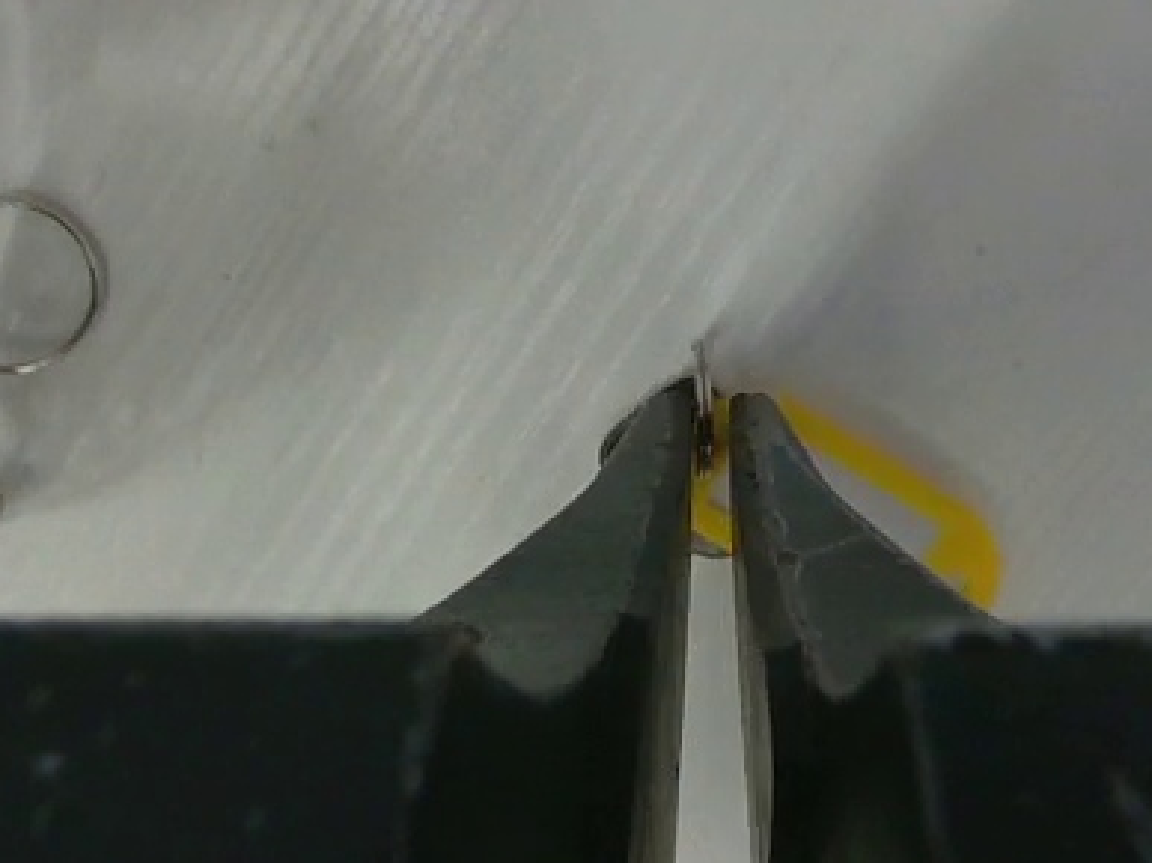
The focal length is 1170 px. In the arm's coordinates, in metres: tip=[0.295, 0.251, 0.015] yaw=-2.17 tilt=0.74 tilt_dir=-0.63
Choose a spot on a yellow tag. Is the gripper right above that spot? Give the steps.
Yellow tag: pixel (960, 549)
Where the gripper would land: (711, 408)
Error right in the picture ~ 0.034 m
Error up in the picture ~ -0.022 m
Picture right, in the arm's axes = (cos(yaw), sin(yaw)) = (cos(-2.17), sin(-2.17)) = (-0.564, -0.826)
Picture up, in the arm's axes = (-sin(yaw), cos(yaw)) = (0.826, -0.564)
Move = error right * picture right + error up * picture up = 0.034 * (-0.564, -0.826) + (-0.022) * (0.826, -0.564) = (-0.037, -0.016) m
Target = tip + move = (0.295, 0.251) + (-0.037, -0.016) = (0.258, 0.235) m
Distance to move = sqrt((-0.037)**2 + (-0.016)**2) = 0.040 m
Lined up (within 0.02 m)? 0.040 >= 0.02, so no
